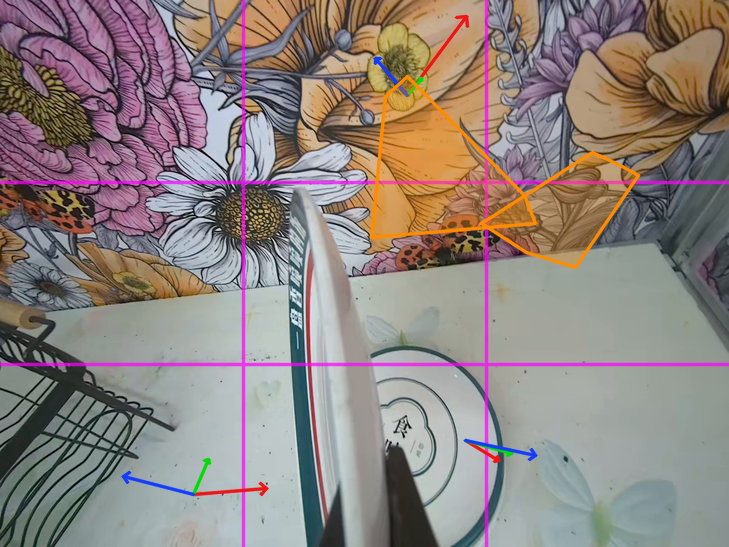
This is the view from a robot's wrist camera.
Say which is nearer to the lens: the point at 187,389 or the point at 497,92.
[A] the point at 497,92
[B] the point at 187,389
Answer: A
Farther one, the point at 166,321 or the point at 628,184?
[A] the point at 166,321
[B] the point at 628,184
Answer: A
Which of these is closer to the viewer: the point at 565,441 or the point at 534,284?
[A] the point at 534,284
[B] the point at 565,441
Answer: B
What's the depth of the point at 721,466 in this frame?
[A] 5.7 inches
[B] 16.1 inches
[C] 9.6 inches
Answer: C
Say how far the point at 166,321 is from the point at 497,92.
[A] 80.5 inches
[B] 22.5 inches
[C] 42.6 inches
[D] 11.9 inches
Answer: B
